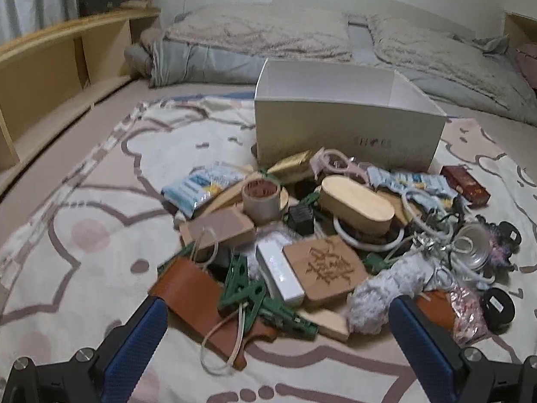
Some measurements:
Grasp planning: width of the tape roll at (262, 193), in inches? 1.6 inches.
What's the straight distance from the tape roll at (262, 193) over to the white box at (368, 113), in inches? 7.7 inches.
